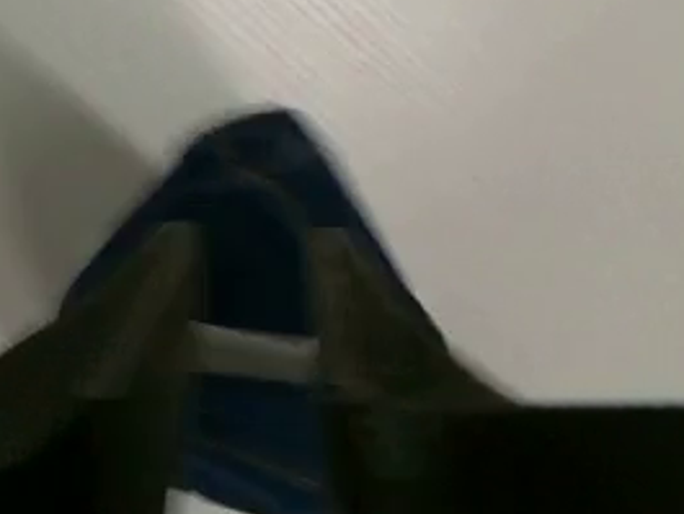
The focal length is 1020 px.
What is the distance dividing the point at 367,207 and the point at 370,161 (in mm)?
19

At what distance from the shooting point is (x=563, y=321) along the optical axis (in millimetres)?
464

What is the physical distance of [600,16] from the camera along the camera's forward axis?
1.378ft

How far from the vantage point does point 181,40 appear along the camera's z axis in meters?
0.37

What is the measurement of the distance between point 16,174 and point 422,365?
0.30 metres

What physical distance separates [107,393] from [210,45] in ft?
0.97

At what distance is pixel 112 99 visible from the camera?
369 mm

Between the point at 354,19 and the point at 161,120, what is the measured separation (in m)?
0.08

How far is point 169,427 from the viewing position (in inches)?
5.44

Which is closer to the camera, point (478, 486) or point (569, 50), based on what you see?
point (478, 486)

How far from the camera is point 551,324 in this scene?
18.20 inches

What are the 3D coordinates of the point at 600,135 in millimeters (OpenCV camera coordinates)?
(110, -53, 439)

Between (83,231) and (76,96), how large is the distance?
52 mm

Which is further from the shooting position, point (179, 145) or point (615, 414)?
point (179, 145)

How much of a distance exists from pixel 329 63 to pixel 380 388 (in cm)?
31.5

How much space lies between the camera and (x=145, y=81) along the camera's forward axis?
1.217 feet

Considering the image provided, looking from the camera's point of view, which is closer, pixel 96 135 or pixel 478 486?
pixel 478 486

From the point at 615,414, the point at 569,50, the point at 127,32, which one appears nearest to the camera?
the point at 615,414

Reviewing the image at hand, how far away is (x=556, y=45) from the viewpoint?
0.42m

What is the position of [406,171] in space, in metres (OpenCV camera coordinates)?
(0.026, -0.035, 0.416)

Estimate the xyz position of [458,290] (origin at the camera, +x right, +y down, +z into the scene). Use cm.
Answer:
(4.9, 1.3, 44.2)

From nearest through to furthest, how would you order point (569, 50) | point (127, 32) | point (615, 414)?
point (615, 414) < point (127, 32) < point (569, 50)

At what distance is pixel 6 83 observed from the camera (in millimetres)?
356
